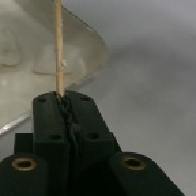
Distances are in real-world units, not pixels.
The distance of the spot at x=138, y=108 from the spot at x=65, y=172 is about 0.126 meters.
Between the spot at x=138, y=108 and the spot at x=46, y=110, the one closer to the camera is the spot at x=46, y=110.
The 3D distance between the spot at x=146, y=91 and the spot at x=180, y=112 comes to 0.025 meters.
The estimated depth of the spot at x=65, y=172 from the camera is 0.076 meters.
